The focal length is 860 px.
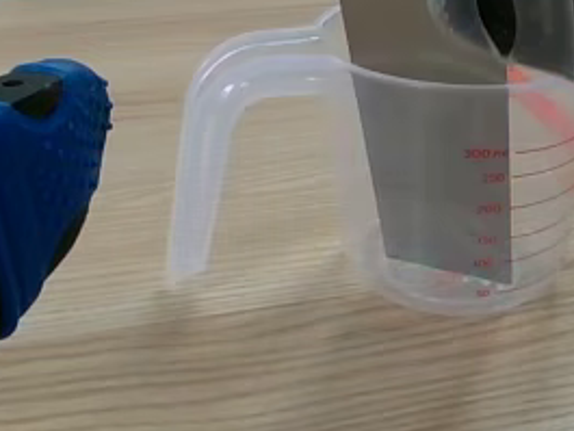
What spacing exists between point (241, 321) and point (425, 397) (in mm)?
64

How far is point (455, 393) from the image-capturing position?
248 mm

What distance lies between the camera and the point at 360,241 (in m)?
0.273

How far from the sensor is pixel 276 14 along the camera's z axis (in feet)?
1.822

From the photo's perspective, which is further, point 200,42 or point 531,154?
point 200,42

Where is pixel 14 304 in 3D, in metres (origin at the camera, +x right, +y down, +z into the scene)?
(-0.033, 0.010, 0.105)

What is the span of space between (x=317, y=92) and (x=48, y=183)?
0.151 m

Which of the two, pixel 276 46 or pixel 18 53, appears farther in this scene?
pixel 18 53

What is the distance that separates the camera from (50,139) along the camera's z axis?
106 mm

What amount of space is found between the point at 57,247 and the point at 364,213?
15.9 centimetres

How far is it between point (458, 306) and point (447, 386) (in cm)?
2.5

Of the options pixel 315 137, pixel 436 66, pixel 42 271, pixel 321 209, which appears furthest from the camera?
pixel 315 137

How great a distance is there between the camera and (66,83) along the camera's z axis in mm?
109

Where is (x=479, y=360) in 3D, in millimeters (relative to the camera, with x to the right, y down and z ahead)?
(58, 43, 260)

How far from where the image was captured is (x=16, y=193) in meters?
0.101

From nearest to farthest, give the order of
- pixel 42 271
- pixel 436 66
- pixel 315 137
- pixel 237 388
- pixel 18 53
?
pixel 42 271
pixel 436 66
pixel 237 388
pixel 315 137
pixel 18 53

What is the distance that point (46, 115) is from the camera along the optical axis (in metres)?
0.106

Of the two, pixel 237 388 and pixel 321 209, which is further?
pixel 321 209

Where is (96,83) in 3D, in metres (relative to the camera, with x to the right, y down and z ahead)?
(-0.026, -0.018, 0.116)

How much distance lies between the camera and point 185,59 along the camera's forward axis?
1.584ft

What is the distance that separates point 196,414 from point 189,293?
0.056 meters

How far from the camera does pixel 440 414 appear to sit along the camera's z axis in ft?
0.792

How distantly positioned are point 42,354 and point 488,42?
0.183 m
